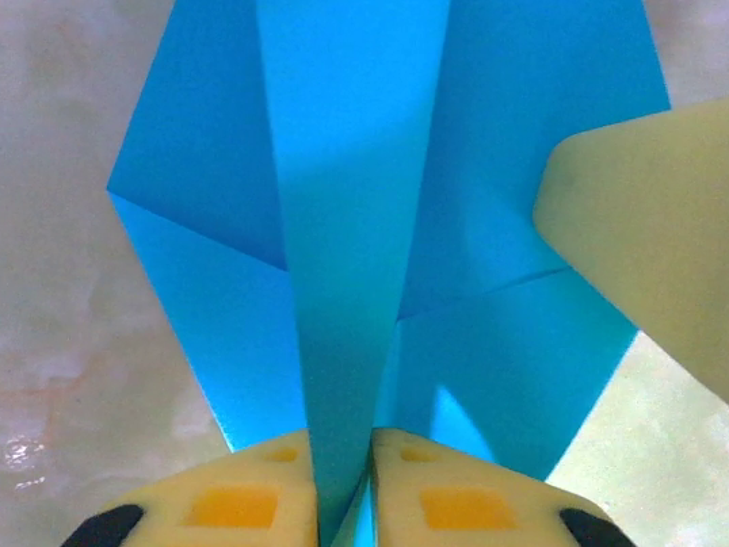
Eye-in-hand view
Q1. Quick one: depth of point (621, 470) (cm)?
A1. 13.6

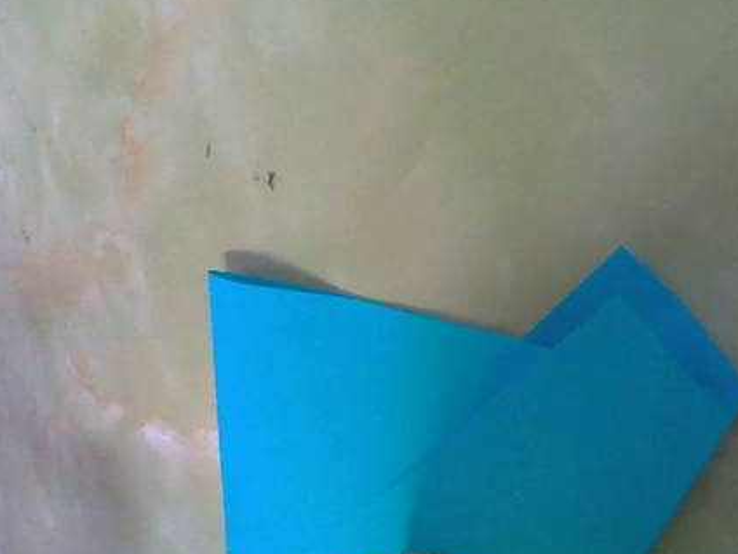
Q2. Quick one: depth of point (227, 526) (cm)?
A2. 12.3

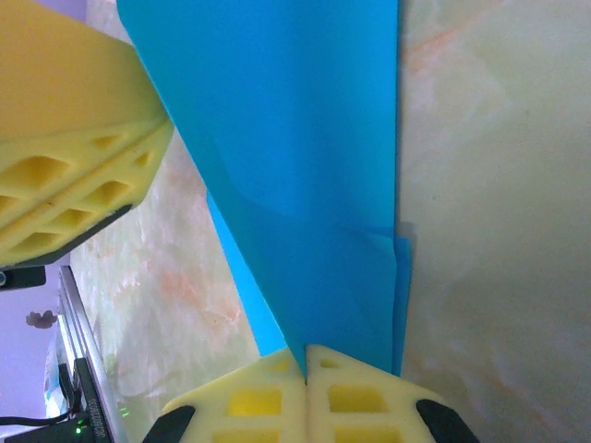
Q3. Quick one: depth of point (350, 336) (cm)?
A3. 8.7

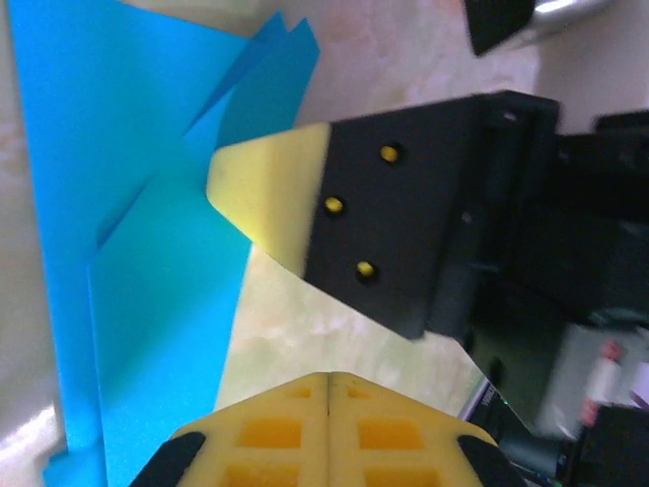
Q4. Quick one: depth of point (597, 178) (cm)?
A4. 8.6

